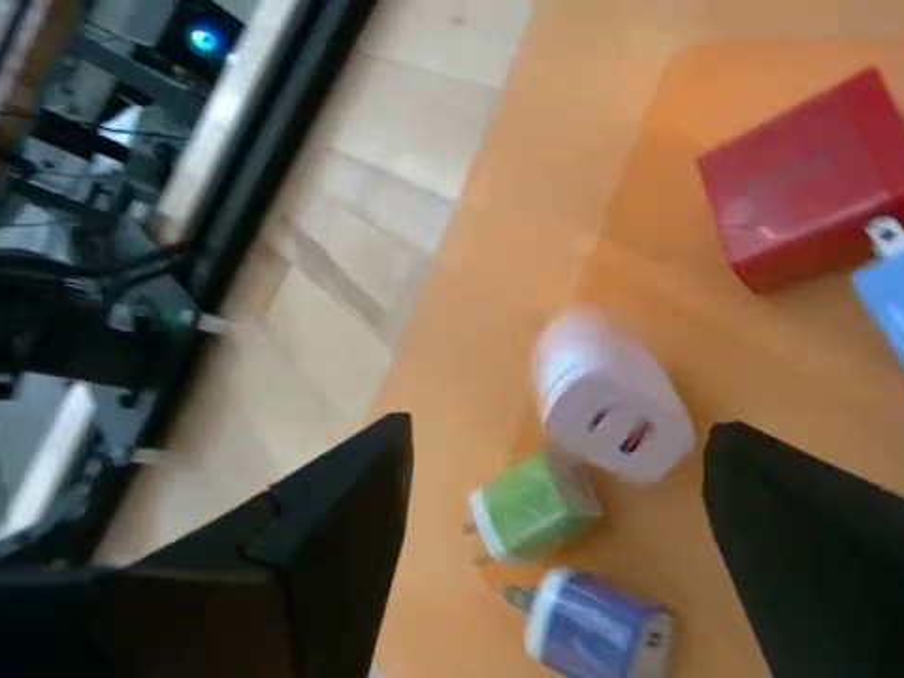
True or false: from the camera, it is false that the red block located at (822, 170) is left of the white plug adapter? true
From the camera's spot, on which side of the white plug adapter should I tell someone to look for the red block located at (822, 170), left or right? right
